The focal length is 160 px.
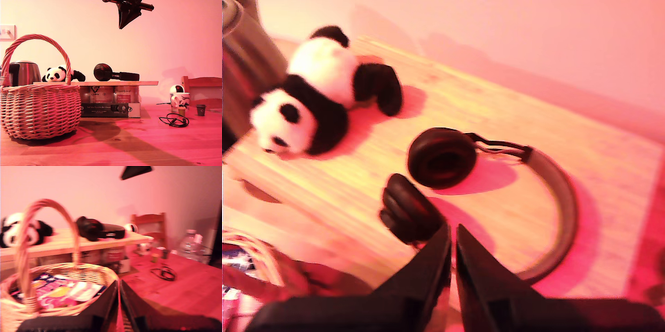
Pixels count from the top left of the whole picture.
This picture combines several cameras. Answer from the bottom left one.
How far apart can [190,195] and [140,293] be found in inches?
50.22

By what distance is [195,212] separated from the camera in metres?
1.555

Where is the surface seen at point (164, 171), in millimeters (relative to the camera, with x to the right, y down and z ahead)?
(354, -574, 1120)

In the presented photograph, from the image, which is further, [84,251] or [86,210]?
[86,210]

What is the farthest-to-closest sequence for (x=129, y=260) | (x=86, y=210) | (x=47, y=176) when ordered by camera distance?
(x=86, y=210) > (x=47, y=176) > (x=129, y=260)

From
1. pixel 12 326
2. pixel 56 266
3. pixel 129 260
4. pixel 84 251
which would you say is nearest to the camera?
pixel 12 326

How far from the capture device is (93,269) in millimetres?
351

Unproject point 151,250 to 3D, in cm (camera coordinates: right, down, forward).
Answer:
(20.5, -1.1, 86.9)

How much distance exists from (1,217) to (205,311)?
0.782m

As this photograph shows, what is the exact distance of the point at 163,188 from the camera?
1.169 metres

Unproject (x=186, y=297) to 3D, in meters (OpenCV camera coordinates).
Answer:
(0.207, 0.132, 0.458)

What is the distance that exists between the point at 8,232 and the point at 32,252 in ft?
0.264

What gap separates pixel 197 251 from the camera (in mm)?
944

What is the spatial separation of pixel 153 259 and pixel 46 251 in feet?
1.521

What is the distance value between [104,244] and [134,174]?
0.210m

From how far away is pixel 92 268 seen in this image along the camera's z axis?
1.159ft

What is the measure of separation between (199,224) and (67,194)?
1462 millimetres

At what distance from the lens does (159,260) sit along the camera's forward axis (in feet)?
2.414

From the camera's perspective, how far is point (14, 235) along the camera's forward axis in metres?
0.399

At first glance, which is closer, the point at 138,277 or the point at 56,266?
the point at 56,266

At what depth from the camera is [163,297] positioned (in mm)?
454

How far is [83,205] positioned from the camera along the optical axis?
82.8 centimetres

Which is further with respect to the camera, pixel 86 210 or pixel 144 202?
pixel 144 202
